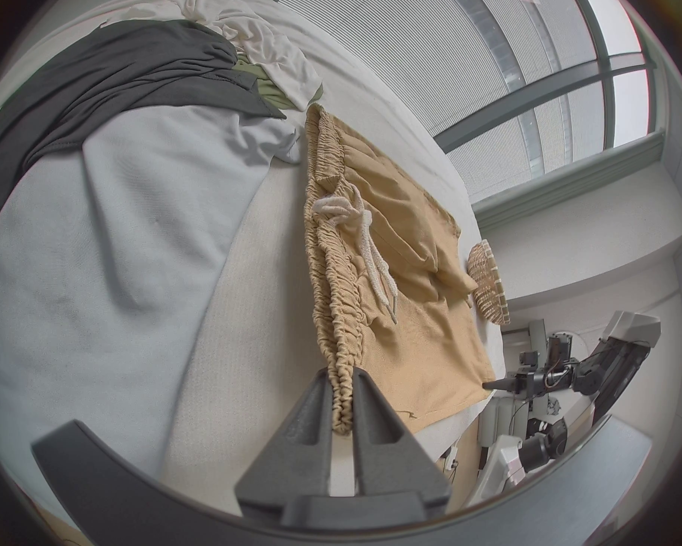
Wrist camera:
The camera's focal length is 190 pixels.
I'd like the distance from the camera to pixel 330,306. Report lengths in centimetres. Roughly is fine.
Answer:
roughly 10 cm
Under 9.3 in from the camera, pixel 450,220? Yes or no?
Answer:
no
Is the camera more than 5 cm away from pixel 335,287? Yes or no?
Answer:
yes
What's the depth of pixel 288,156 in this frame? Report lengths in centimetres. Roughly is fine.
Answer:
roughly 18 cm
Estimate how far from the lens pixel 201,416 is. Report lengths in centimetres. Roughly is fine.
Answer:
roughly 9 cm
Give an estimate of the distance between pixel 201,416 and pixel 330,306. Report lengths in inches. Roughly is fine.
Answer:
roughly 4 in
